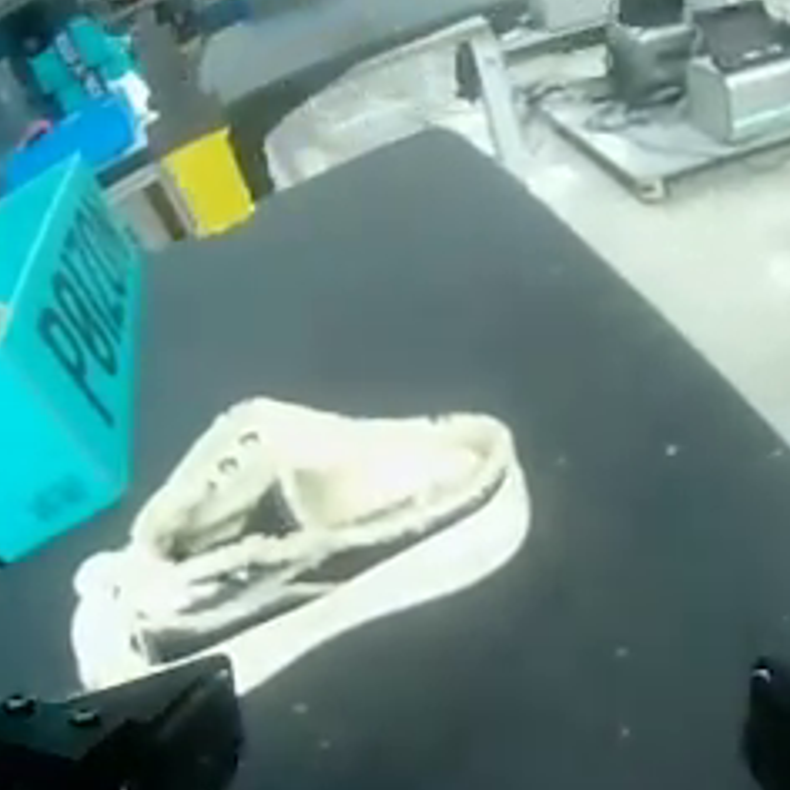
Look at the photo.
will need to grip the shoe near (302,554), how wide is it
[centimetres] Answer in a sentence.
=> For the shoe near (302,554), the width is 12.2 cm.
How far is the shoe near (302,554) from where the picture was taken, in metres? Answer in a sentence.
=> The shoe near (302,554) has a depth from the camera of 0.277 m.
